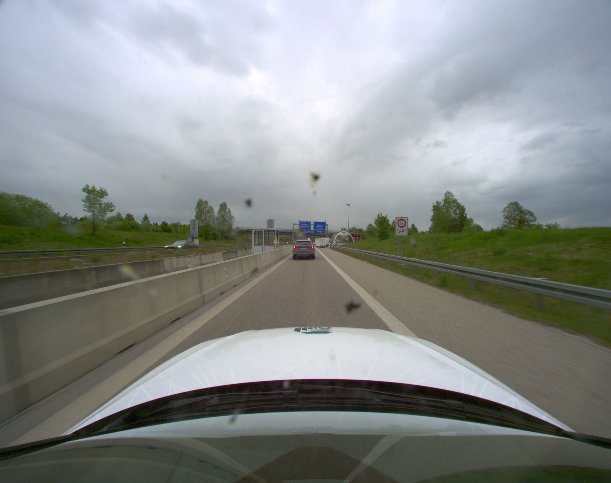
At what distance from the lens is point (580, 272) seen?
7.17 m

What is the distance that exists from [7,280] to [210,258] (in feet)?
33.2

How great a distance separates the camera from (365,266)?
1376cm

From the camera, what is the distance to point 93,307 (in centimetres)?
289

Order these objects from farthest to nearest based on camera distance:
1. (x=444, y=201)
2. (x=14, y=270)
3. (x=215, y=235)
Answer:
(x=215, y=235) > (x=444, y=201) > (x=14, y=270)

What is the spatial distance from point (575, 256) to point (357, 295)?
9.63 metres

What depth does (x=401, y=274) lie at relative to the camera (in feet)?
34.0

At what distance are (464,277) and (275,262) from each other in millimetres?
12166

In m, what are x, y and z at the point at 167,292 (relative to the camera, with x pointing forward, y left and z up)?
(4.38, 2.73, -0.98)

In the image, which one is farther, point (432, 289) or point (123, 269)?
point (123, 269)

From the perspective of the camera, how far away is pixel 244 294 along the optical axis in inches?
262

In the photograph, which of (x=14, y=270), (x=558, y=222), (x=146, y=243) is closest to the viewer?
(x=14, y=270)

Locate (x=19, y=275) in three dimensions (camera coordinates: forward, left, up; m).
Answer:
(5.25, 6.67, -0.79)

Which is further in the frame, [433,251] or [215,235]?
[215,235]

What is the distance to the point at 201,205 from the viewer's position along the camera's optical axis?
7981 cm

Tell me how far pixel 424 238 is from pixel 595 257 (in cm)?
1824

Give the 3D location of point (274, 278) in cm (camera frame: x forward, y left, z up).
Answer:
(958, 149, -159)

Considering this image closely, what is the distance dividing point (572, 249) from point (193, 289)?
14.7 m

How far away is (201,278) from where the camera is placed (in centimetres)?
576

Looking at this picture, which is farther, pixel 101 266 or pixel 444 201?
pixel 444 201

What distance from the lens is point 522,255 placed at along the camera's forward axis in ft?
34.9

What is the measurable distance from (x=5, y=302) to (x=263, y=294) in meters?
5.40

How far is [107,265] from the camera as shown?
293 inches
